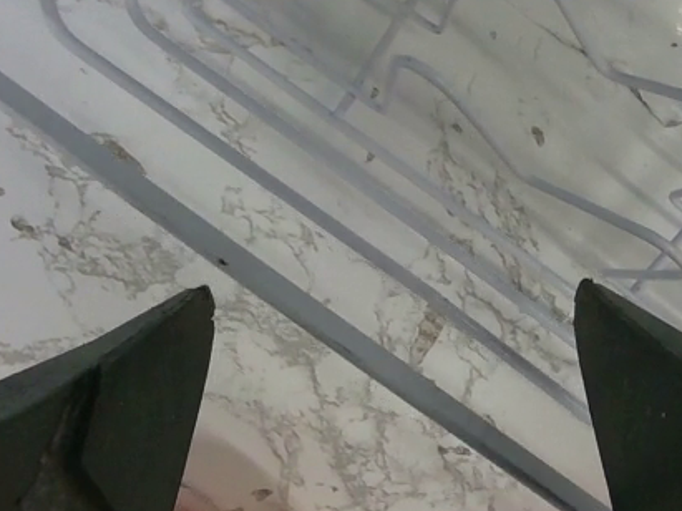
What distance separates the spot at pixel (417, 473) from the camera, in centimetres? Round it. 27 cm
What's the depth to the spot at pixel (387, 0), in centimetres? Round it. 22 cm
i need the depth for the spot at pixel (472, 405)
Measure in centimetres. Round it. 25 cm
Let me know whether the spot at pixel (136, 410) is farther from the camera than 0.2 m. no
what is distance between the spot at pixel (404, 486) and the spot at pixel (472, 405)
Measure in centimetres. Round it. 5 cm
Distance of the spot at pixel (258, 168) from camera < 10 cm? no
